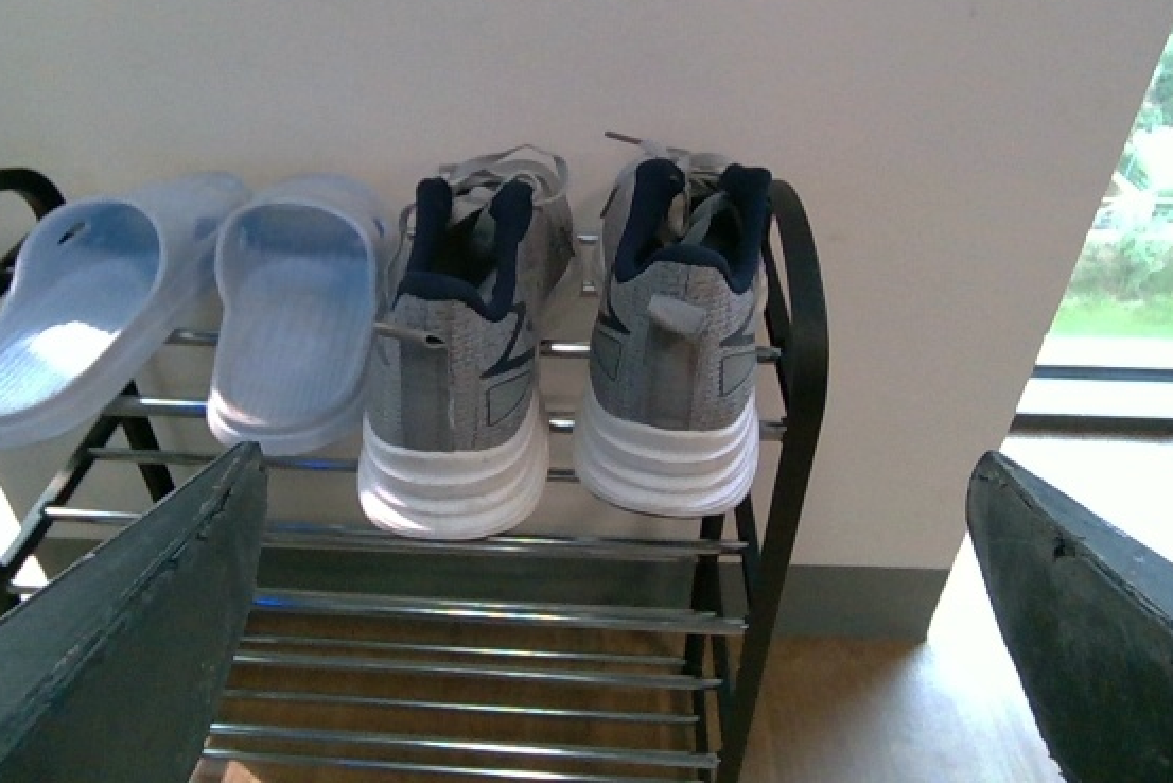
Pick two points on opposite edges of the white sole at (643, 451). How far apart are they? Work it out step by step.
Physical size ≈ 7.7 cm
Endpoints: (572, 446), (756, 460)
Size in pixels = √((756 − 572)² + (460 − 446)²) = 185 px
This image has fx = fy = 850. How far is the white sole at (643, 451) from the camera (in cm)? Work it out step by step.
Depth = focal length × physical size ÷ size in pixels = 850 × 7.7 ÷ 185 = 35.4 cm
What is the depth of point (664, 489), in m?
0.332
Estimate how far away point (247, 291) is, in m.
0.454
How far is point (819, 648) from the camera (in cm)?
82.4
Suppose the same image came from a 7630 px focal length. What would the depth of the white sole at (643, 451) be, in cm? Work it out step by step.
Depth = focal length × physical size ÷ size in pixels = 7630 × 7.7 ÷ 185 = 317.6 cm
